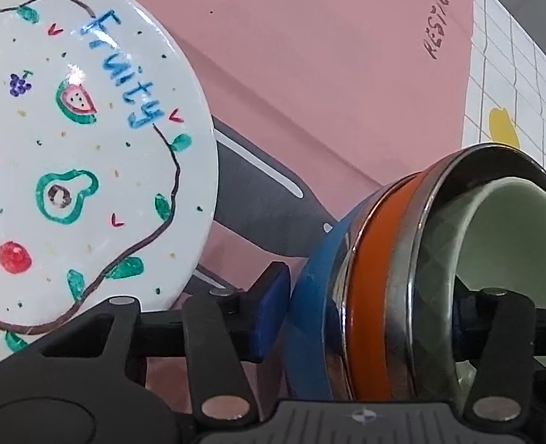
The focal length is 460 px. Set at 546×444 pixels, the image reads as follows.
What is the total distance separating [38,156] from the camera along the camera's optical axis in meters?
0.138

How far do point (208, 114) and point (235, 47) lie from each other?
0.229 ft

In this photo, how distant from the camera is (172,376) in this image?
15.8cm

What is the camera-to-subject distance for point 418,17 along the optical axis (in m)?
0.325

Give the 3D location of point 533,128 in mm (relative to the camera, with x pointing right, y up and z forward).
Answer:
(246, 85, 382)

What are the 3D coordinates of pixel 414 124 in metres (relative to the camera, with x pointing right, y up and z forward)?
(0.090, 0.062, 0.280)

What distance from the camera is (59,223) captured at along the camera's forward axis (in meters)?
0.136

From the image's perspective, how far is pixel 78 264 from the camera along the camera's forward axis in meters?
0.136

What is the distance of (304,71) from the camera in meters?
0.240

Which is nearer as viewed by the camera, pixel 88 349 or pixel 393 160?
pixel 88 349

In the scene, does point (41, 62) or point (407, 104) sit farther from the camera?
point (407, 104)

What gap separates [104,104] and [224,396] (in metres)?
0.120

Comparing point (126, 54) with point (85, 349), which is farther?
point (126, 54)

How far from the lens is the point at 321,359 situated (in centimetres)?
12.2

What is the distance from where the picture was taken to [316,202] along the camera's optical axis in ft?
0.723

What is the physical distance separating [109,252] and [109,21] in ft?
0.283

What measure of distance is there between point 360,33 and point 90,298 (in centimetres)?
23.3

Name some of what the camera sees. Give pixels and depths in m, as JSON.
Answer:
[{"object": "pink placemat", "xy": [268, 10], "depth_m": 0.239}]
